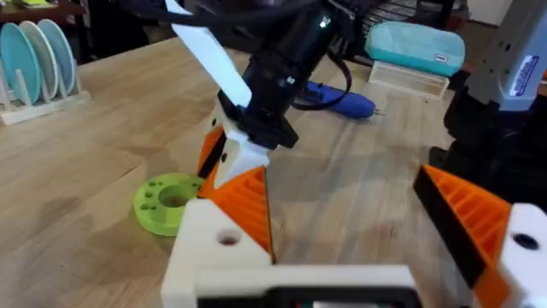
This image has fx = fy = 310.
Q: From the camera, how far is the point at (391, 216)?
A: 41.8 centimetres
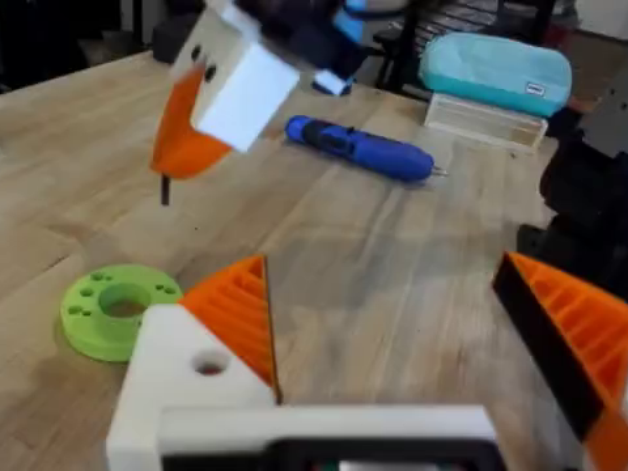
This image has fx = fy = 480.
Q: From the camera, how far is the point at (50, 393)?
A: 29.7 centimetres
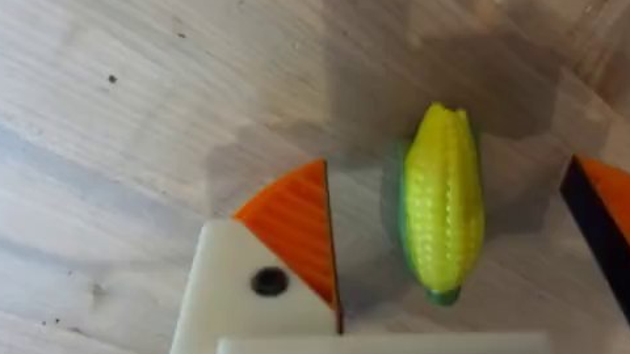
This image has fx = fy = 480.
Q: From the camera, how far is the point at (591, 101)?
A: 21.5 centimetres
